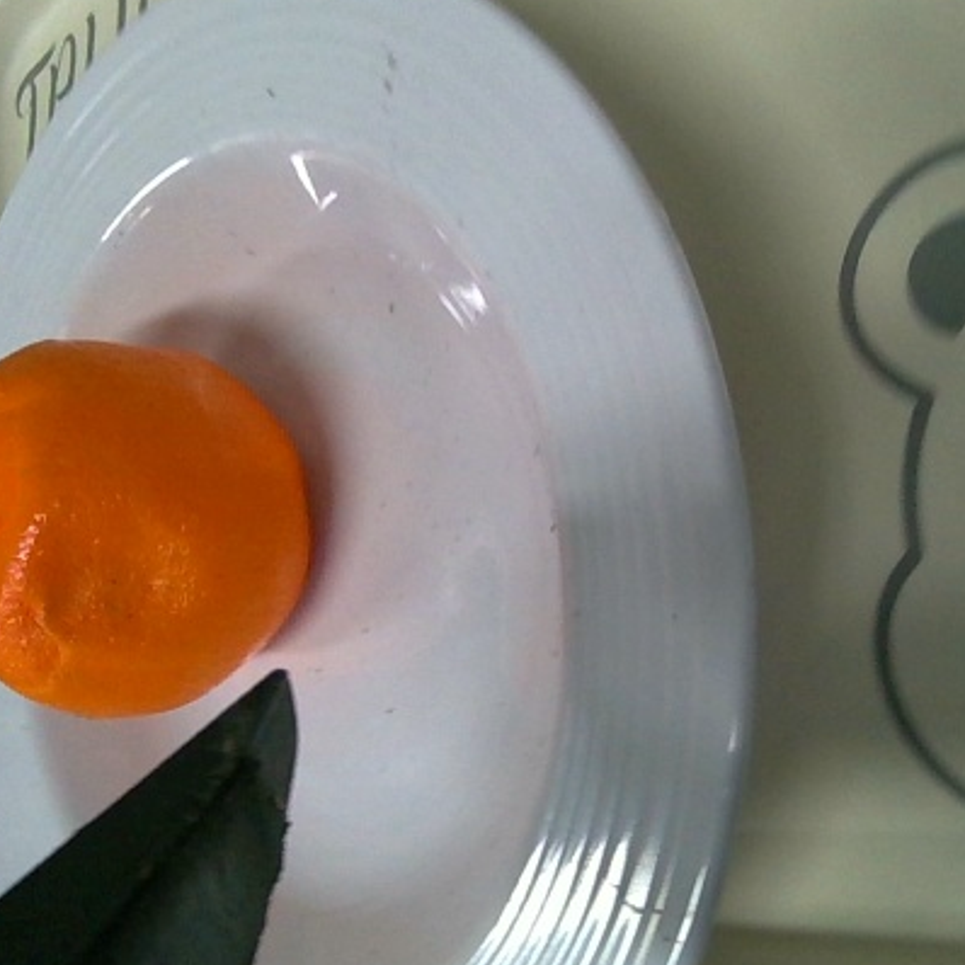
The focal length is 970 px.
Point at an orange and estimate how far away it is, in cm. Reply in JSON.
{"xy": [115, 522], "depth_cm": 15.4}
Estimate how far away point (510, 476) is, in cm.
15.9
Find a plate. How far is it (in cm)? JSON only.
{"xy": [323, 178], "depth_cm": 17.0}
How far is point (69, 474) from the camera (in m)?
0.15
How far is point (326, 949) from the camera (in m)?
0.18
